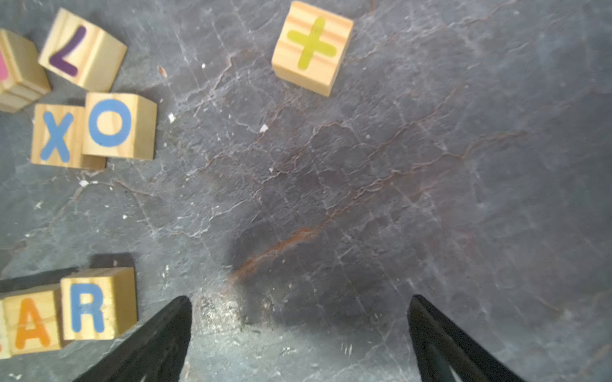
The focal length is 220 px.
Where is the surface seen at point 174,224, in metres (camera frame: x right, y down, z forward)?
(-0.074, 0.018, 0.123)

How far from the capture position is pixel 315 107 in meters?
0.116

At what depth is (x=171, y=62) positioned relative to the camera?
12.2 centimetres

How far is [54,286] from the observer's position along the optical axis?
0.119m

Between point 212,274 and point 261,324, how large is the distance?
0.037 m

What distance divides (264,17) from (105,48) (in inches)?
3.37

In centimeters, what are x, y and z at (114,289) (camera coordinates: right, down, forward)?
(-9.9, 4.7, 11.3)

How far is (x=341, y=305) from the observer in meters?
0.115

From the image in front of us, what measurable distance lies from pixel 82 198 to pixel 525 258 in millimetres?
238

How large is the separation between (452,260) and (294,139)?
97 millimetres

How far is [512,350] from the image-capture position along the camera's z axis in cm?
10.9

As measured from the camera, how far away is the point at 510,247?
0.109m

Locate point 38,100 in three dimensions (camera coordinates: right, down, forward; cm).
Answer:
(-16.3, -5.1, 12.9)

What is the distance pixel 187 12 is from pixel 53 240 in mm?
148

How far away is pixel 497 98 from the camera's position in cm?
10.9

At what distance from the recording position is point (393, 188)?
0.113 m

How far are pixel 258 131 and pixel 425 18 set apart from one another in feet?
0.325

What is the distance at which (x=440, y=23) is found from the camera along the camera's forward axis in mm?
110

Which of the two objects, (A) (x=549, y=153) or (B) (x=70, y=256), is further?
(B) (x=70, y=256)
